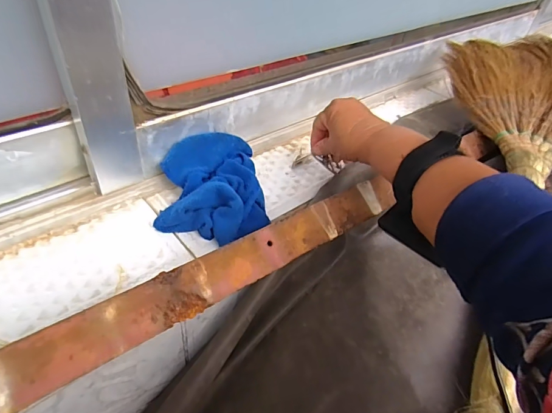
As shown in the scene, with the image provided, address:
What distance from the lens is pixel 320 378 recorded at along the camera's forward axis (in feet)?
1.146

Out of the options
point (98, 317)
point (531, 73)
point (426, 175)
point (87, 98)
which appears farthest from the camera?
point (531, 73)

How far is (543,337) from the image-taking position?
189 millimetres

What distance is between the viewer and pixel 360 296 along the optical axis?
14.91 inches

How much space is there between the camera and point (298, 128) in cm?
53.2

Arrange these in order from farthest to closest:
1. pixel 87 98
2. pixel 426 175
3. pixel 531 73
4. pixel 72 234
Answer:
pixel 531 73
pixel 72 234
pixel 87 98
pixel 426 175

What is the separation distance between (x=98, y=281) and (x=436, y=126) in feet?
1.680

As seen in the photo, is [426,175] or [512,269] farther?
[426,175]

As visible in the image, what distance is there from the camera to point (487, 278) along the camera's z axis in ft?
0.748

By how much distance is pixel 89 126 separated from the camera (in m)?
0.333

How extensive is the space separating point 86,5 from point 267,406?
375mm

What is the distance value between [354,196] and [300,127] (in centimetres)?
18.8

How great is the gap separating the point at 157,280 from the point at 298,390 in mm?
180

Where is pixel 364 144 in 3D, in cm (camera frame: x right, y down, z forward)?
(8.3, -5.9, 35.4)

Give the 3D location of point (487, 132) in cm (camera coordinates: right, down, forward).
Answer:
(28.1, -9.9, 49.9)

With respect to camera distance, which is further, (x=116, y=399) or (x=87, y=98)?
(x=116, y=399)

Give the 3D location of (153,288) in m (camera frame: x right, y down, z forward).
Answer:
(-0.087, 0.058, 0.266)

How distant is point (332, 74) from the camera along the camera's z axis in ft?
1.702

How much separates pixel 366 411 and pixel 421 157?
22.5 centimetres

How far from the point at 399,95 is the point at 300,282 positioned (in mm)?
426

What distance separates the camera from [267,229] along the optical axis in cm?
32.2

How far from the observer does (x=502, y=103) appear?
518mm

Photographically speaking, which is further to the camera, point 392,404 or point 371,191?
point 371,191
